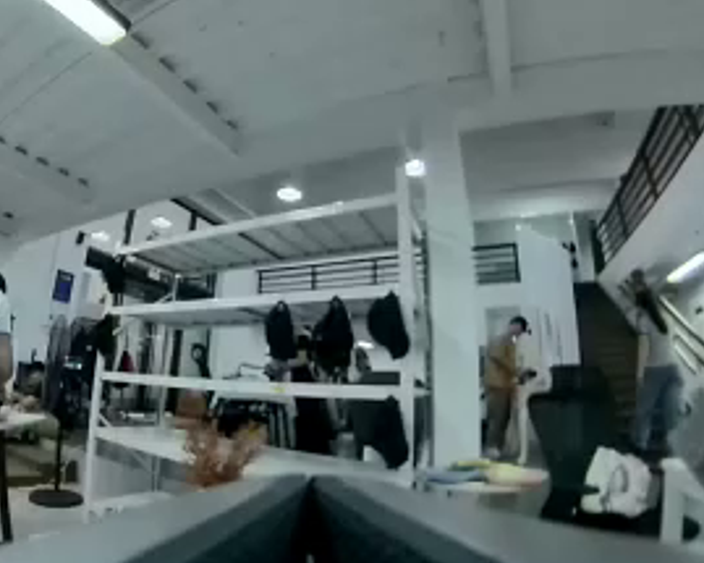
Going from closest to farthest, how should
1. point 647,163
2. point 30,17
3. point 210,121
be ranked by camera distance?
point 30,17, point 210,121, point 647,163

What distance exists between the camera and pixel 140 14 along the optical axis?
174.7cm

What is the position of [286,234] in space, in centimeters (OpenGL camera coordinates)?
(-37.1, 27.2, -221.7)

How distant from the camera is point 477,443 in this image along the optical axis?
5.904ft

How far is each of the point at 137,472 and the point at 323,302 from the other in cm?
224.8

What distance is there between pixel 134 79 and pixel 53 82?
80.5 centimetres

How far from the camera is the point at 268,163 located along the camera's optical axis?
296.6 cm

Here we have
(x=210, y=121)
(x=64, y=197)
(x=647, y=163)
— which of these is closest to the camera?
(x=210, y=121)

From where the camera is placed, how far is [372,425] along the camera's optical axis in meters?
1.474

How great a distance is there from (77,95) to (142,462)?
284.9cm

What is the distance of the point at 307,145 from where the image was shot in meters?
2.790

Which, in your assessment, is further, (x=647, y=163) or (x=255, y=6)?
(x=647, y=163)

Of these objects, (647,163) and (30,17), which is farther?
(647,163)

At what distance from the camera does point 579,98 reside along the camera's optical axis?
2.147 m

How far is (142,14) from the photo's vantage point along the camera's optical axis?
69.14 inches

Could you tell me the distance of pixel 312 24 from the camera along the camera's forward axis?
6.535 ft

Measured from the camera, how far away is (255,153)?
2.922 m

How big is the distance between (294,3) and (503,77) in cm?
126.0

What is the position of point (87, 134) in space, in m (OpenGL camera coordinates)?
(-2.193, 1.250, -2.745)

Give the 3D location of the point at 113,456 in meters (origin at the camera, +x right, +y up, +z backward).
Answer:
(-1.887, -1.440, -2.672)

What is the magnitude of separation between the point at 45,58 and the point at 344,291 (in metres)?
2.465

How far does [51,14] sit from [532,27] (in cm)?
274.6

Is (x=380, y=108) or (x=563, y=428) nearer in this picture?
(x=563, y=428)
